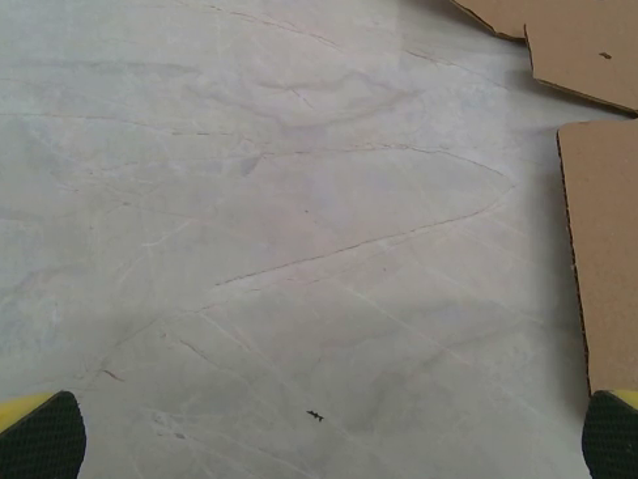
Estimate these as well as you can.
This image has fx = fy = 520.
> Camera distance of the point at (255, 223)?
approximately 181 mm
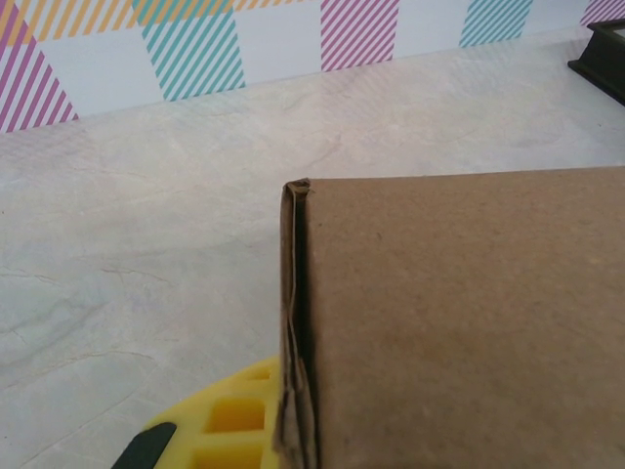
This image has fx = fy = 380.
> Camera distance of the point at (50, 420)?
approximately 208 mm
